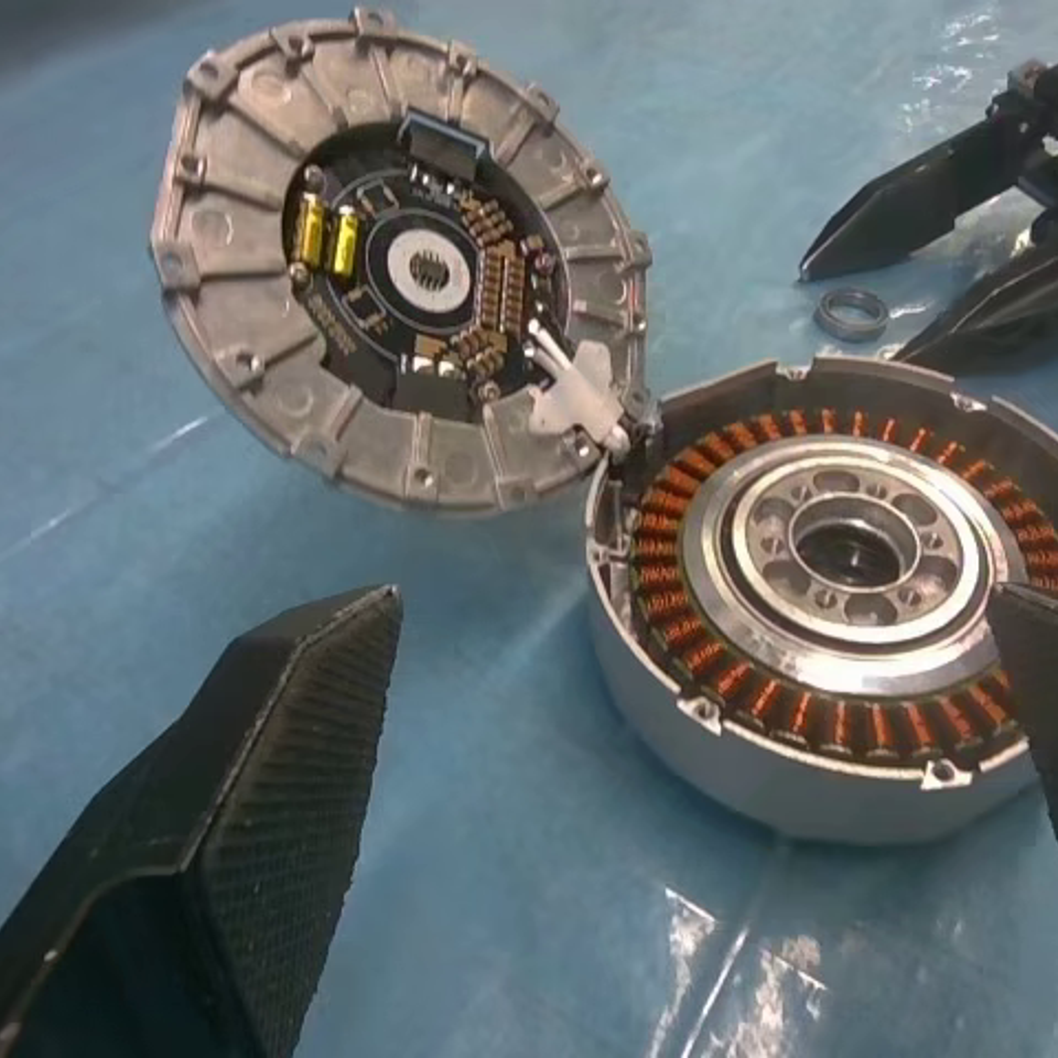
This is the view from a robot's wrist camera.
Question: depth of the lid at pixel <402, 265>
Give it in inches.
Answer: ~6.1 in

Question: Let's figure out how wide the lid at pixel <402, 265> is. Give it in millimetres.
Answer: ~89 mm

